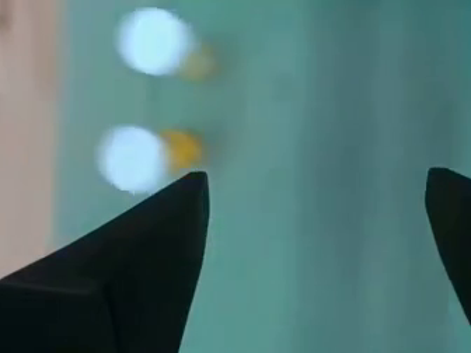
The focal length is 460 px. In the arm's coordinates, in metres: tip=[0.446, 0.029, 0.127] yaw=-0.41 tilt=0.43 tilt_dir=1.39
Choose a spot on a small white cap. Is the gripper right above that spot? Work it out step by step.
Small white cap: pixel (154, 37)
Spot straight below the gripper: (319, 164)
Offset right in the image ≈ -0.065 m
Offset up in the image ≈ 0.054 m
Image right, in the arm's axes = (cos(yaw), sin(yaw)) = (cos(-0.41), sin(-0.41)) = (0.917, -0.399)
Image up, in the arm's axes = (-sin(yaw), cos(yaw)) = (0.399, 0.917)
Move = offset right × image right + offset up × image up = -0.065 × (0.917, -0.399) + 0.054 × (0.399, 0.917) = (-0.038, 0.075) m
Goal = tip + move = (0.446, 0.029) + (-0.038, 0.075) = (0.408, 0.104) m
Length of the move = √((-0.038)² + 0.075²) = 0.084 m
Lined up (within 0.02 m)? 0.084 ≥ 0.02, so no
